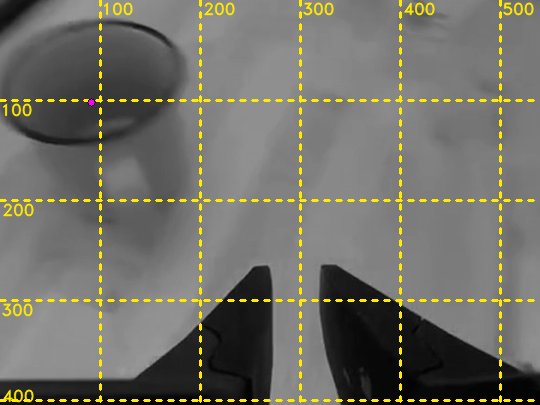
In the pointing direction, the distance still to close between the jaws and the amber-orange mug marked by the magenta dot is 24.7 centimetres.
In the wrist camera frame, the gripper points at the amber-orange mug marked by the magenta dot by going up.
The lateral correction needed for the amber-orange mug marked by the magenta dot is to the left.
